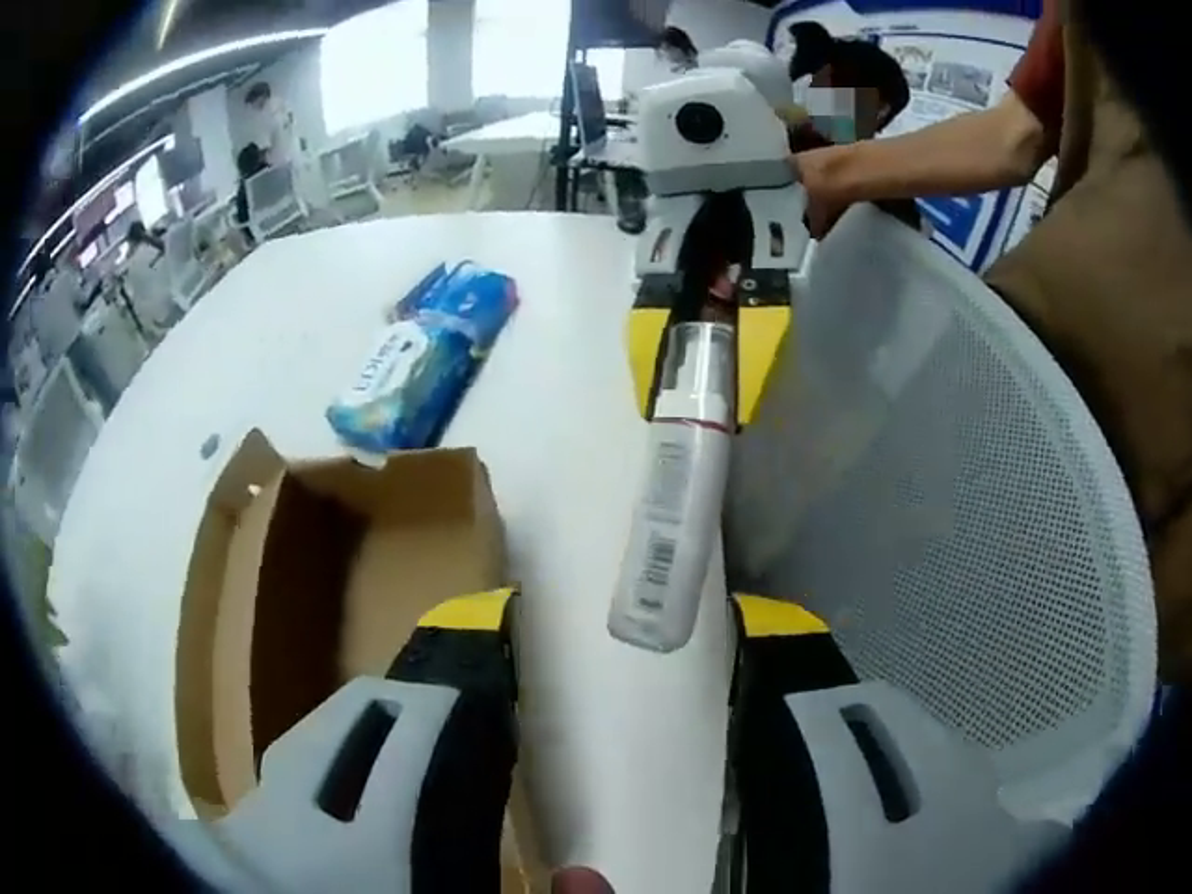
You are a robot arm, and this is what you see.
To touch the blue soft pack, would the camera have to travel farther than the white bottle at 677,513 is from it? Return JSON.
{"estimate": "yes"}
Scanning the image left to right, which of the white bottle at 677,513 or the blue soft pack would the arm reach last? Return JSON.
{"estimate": "the white bottle"}
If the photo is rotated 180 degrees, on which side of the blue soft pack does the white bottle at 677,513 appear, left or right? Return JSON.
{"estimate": "left"}
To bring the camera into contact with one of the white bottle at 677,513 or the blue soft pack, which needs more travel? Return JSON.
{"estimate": "the blue soft pack"}
